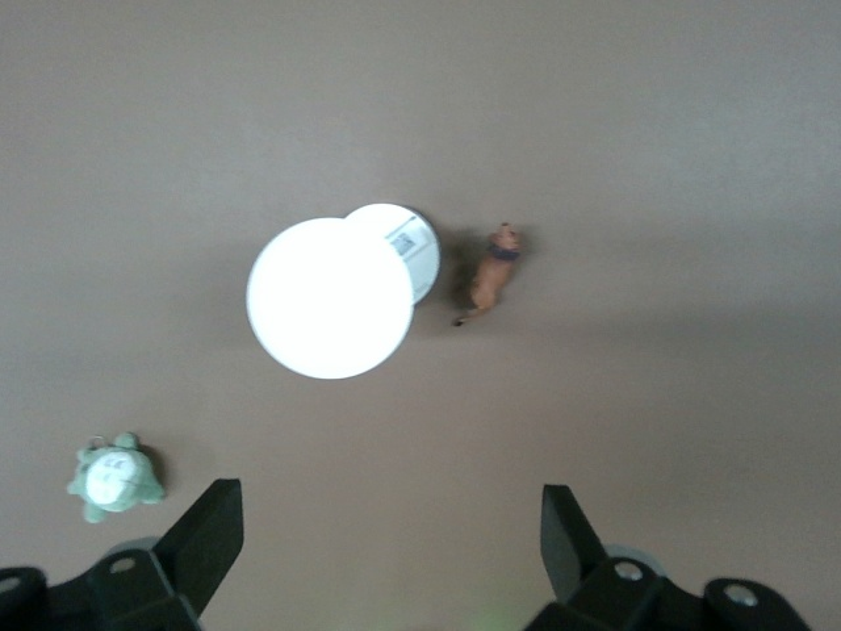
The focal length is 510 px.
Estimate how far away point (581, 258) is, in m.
0.564
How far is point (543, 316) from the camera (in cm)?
58.2
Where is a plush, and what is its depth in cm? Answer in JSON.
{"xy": [116, 477], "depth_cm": 61.4}
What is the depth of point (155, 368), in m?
0.640
